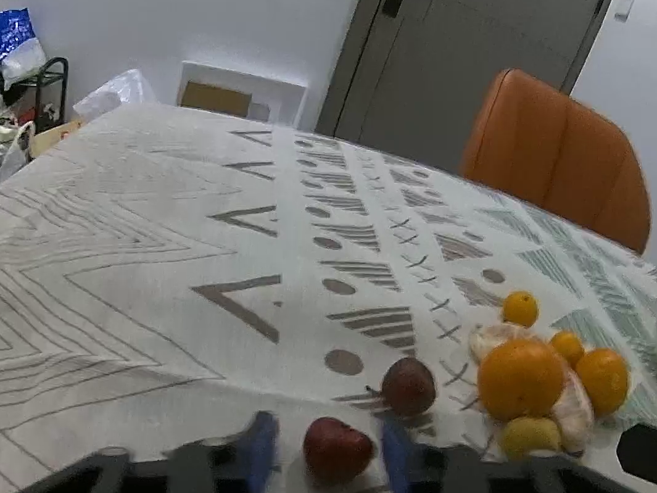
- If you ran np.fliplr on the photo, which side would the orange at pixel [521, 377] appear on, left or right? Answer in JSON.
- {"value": "left"}
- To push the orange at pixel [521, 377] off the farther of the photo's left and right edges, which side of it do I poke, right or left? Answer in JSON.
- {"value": "right"}
